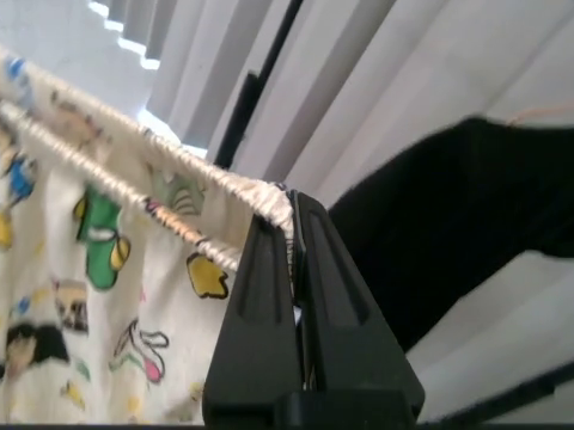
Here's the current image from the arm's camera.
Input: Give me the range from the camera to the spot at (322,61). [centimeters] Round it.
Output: The depth is 115 cm.
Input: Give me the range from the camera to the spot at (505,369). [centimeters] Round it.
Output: The depth is 92 cm.
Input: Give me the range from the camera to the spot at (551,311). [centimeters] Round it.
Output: The depth is 84 cm.
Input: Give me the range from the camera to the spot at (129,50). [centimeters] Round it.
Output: The depth is 192 cm.
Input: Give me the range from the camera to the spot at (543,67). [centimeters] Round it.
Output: The depth is 77 cm.
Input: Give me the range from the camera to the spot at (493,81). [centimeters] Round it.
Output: The depth is 83 cm.
